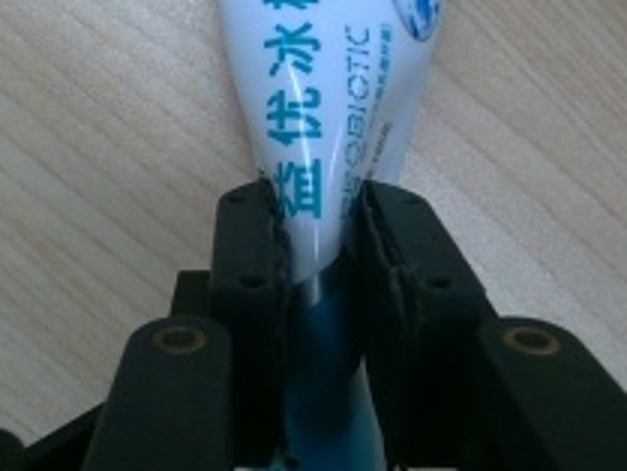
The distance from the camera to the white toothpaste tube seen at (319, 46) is 3.5 in.
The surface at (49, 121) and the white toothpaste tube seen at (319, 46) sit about 2.3 in from each other.
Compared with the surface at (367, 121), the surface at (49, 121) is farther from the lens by 1.0 in.
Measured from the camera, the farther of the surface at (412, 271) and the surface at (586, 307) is the surface at (586, 307).
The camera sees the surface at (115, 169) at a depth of 4.7 in.
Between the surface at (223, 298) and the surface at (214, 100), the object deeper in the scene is the surface at (214, 100).
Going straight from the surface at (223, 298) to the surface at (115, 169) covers 2.2 in.
